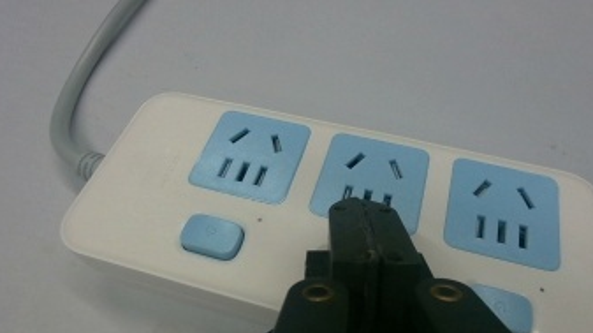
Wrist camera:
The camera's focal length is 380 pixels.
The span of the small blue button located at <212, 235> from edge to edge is 12 millimeters.
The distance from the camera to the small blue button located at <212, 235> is 115 millimeters.
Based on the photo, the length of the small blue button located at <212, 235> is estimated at 18 millimeters.
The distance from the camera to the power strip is 125 millimeters.
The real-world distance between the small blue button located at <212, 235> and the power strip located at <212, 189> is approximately 18 millimeters.
